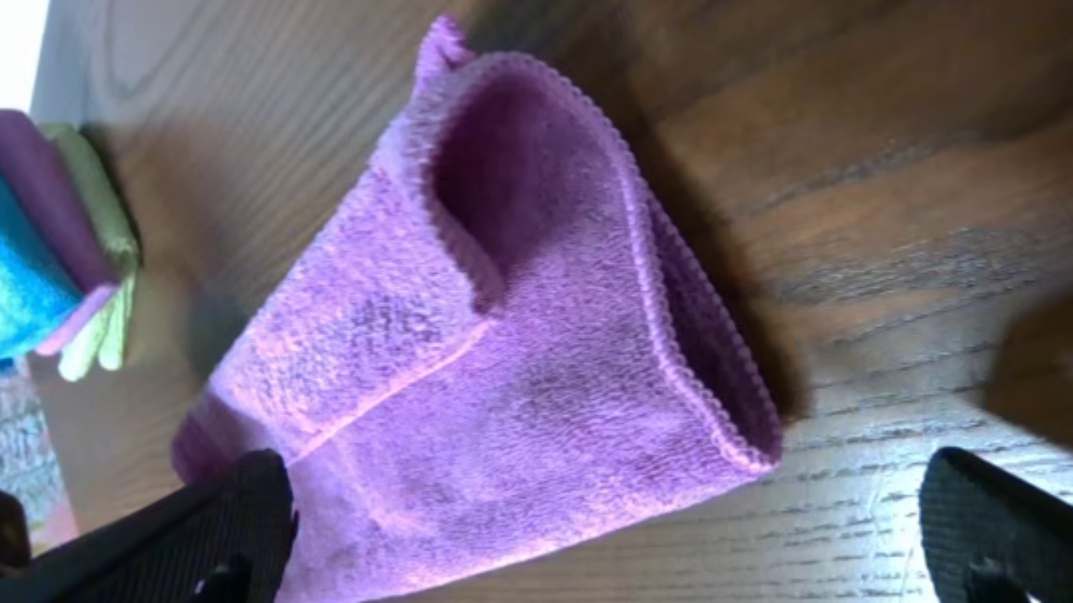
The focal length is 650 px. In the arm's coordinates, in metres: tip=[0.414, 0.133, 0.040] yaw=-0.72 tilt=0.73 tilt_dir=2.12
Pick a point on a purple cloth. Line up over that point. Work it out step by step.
Purple cloth: at (489, 373)
Going straight down, the gripper lands at: (748, 399)
Error right in the picture ≈ -0.071 m
Error up in the picture ≈ -0.012 m (measured parallel to the ground, though from here the point appears above the landing spot)
Picture right, in the arm's axes = (cos(yaw), sin(yaw)) = (cos(-0.72), sin(-0.72)) = (0.752, -0.659)
Picture up, in the arm's axes = (-sin(yaw), cos(yaw)) = (0.659, 0.752)
Move = error right × picture right + error up × picture up = -0.071 × (0.752, -0.659) + (-0.012) × (0.659, 0.752) = (-0.061, 0.038) m
Goal = tip + move = (0.414, 0.133) + (-0.061, 0.038) = (0.353, 0.171) m
Length of the move = √((-0.061)² + 0.038²) = 0.072 m
Lined up before moving (within 0.02 m)? 0.072 ≥ 0.02, so no
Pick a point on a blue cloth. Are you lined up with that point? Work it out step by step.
Blue cloth: at (23, 297)
Going straight down, the gripper lands at: (748, 399)
Error right in the picture ≈ -0.406 m
Error up in the picture ≈ -0.044 m (measured parallel to the ground, though from here the point appears above the landing spot)
Picture right, in the arm's axes = (cos(yaw), sin(yaw)) = (cos(-0.72), sin(-0.72)) = (0.752, -0.659)
Picture up, in the arm's axes = (-sin(yaw), cos(yaw)) = (0.659, 0.752)
Move = error right × picture right + error up × picture up = -0.406 × (0.752, -0.659) + (-0.044) × (0.659, 0.752) = (-0.334, 0.234) m
Goal = tip + move = (0.414, 0.133) + (-0.334, 0.234) = (0.080, 0.367) m
Length of the move = √((-0.334)² + 0.234²) = 0.408 m
Lined up (within 0.02 m)? 0.408 ≥ 0.02, so no
